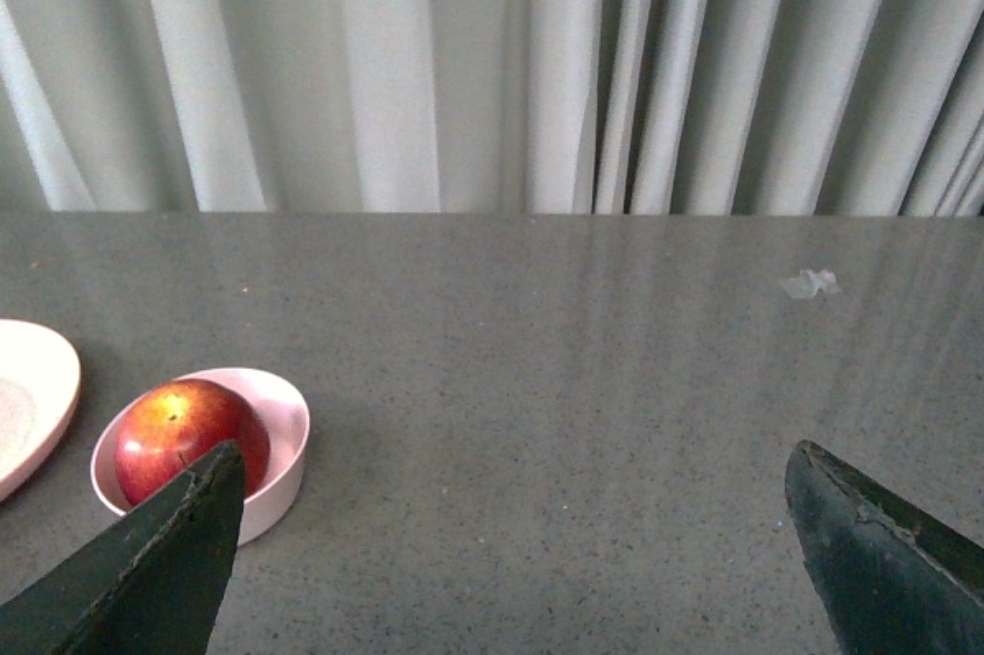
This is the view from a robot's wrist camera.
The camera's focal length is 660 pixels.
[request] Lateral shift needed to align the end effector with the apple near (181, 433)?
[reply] left 150 millimeters
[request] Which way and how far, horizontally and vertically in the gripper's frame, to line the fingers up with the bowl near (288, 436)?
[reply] left 115 millimeters / down 198 millimeters
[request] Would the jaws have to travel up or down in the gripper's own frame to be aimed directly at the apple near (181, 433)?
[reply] down
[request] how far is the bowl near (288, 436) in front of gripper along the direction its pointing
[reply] 234 millimeters
